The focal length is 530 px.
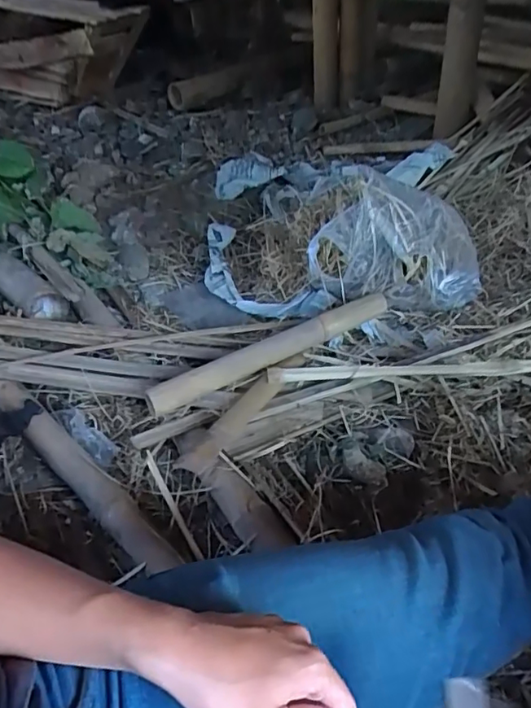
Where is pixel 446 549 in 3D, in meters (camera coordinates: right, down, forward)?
(0.168, 0.182, 0.489)

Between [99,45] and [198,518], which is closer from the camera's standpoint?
[198,518]

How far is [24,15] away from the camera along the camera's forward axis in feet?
6.017

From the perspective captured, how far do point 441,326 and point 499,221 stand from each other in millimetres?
378

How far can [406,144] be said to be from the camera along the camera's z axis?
67.40 inches

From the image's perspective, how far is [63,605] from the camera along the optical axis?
321mm

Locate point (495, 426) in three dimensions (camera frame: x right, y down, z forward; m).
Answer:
(0.359, 0.112, 0.822)

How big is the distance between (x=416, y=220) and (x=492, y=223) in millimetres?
335

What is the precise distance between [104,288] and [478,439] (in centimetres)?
75.7

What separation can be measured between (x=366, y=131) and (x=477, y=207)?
72.2 cm

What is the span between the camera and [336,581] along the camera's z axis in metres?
0.450

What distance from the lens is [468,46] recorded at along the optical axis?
4.963 feet

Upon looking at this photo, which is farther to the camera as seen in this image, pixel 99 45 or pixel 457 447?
pixel 99 45

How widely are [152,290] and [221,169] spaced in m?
0.600

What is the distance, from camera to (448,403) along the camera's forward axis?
2.820ft

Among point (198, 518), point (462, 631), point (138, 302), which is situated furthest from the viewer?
point (138, 302)

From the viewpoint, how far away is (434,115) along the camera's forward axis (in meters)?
1.740

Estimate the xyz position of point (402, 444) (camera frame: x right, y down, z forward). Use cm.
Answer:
(21.0, 13.9, 80.5)

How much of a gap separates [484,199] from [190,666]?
120.2 centimetres

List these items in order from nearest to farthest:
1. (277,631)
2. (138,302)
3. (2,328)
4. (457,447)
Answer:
(277,631) < (457,447) < (2,328) < (138,302)

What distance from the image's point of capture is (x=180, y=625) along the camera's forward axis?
32.2cm

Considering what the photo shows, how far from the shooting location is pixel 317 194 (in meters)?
1.087
